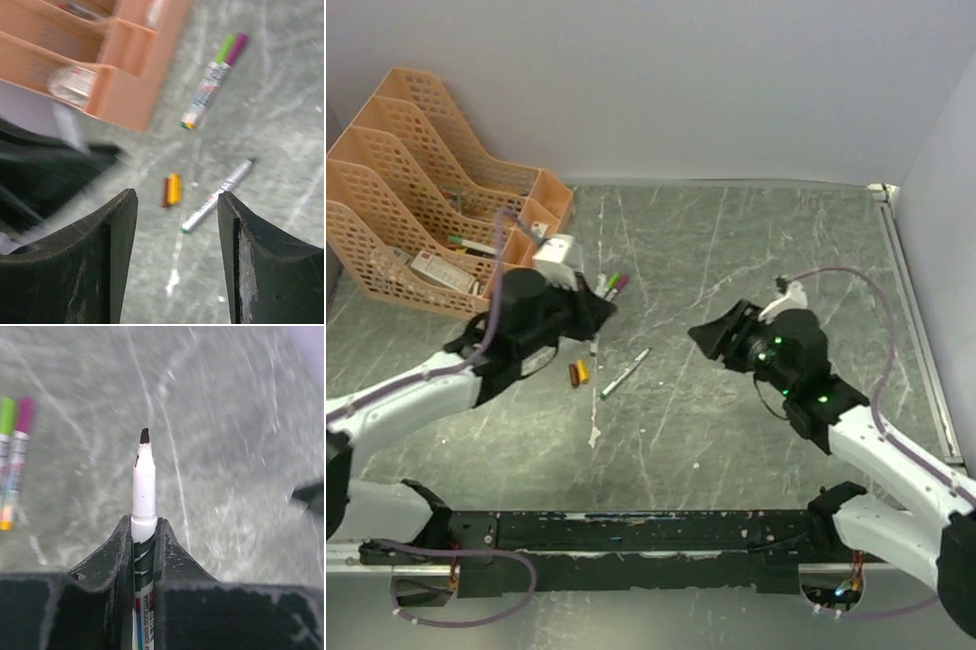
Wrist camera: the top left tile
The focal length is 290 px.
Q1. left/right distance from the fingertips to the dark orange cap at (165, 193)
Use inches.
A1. Should be 1.1in to the left.

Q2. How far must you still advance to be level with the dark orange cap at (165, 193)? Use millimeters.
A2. About 150mm, forward only.

